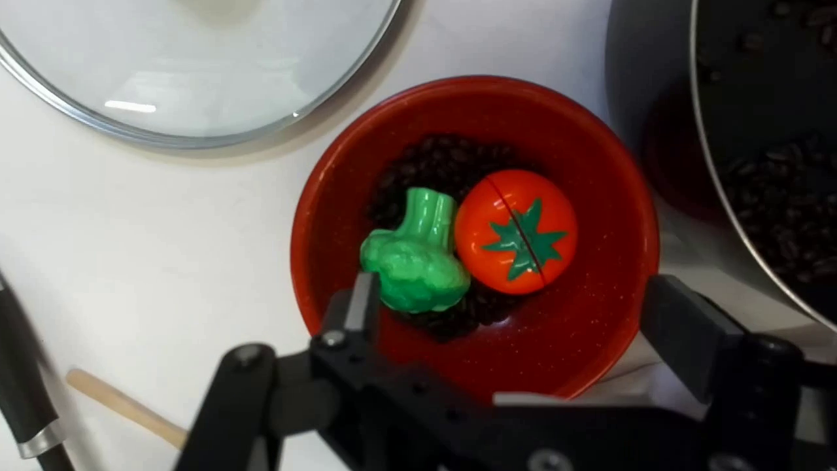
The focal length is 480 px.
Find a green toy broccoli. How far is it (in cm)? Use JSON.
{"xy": [408, 252], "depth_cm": 21.5}
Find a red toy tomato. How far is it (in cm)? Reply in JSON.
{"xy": [515, 231], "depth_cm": 20.6}
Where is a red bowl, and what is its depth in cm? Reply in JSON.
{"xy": [545, 352], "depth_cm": 22.4}
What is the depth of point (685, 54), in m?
0.137
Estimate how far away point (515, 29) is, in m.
0.243
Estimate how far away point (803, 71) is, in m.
0.242
